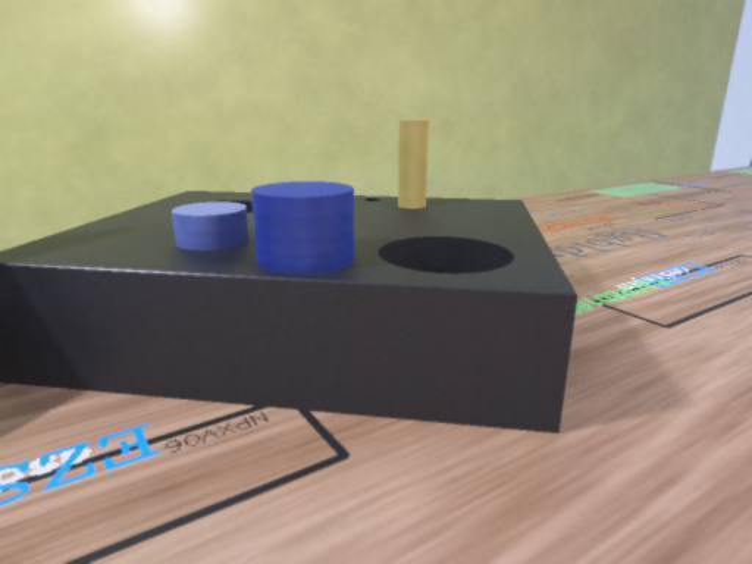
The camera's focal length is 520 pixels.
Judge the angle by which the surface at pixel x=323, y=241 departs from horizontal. 90°
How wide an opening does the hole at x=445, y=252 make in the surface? 5.3 centimetres
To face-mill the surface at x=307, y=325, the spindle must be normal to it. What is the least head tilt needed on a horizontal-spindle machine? 0°
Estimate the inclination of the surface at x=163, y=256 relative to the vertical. 90°
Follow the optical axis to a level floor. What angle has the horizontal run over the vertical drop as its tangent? 71°
